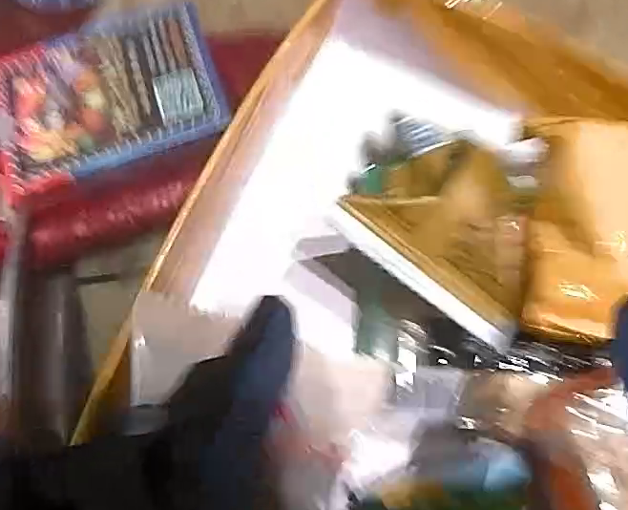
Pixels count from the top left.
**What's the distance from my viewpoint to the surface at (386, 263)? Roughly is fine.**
0.14 metres

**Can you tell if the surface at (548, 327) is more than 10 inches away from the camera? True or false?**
False

